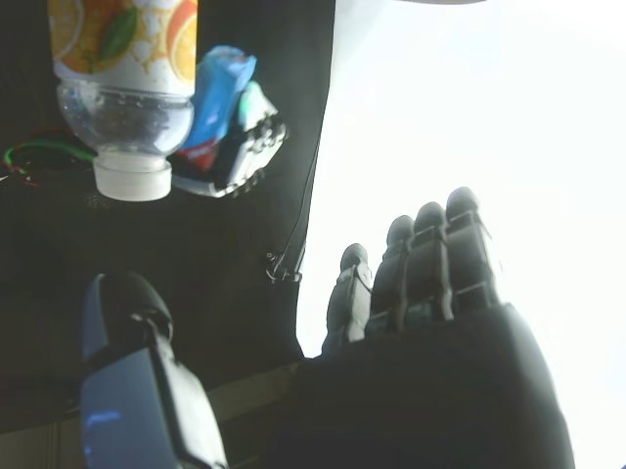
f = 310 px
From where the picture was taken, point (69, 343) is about 678 millimeters away.
